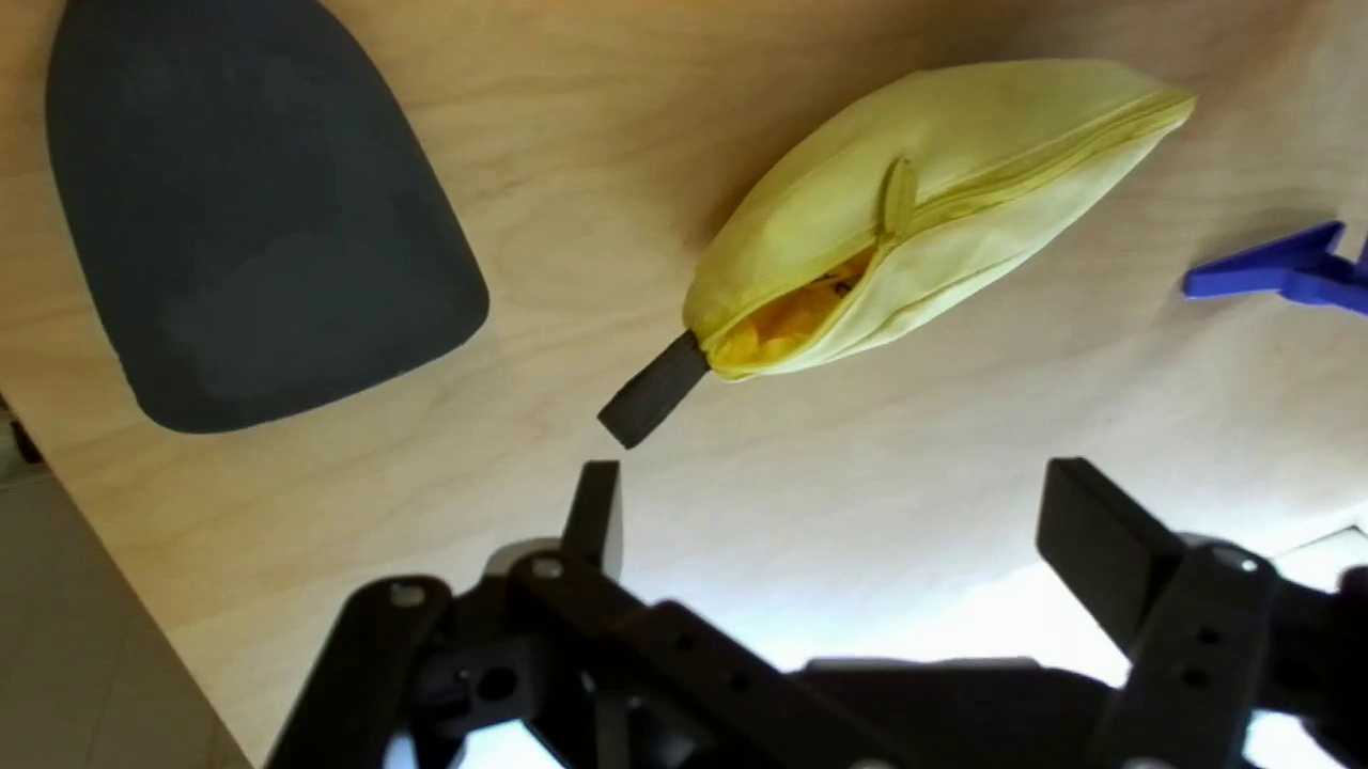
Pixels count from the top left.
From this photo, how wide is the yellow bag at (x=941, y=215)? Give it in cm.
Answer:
7.9
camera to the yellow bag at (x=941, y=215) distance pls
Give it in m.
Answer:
0.257
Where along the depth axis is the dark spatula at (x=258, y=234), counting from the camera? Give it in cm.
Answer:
20.4
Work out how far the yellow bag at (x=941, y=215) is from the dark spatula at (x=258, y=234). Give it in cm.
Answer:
20.3
